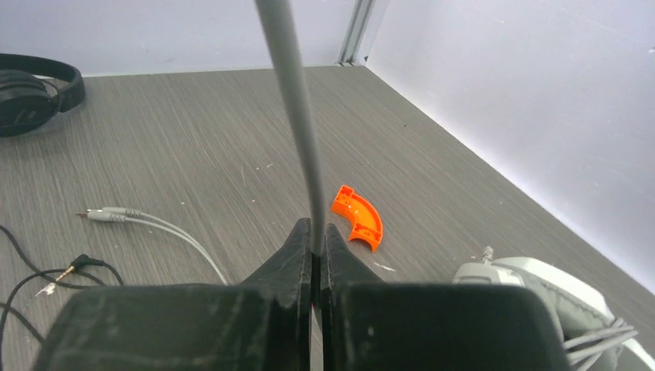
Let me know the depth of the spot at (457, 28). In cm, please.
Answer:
59.3 cm
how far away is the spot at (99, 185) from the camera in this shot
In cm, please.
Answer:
33.4 cm
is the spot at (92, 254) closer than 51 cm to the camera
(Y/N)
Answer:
Y
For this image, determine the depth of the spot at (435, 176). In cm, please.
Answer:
50.4 cm
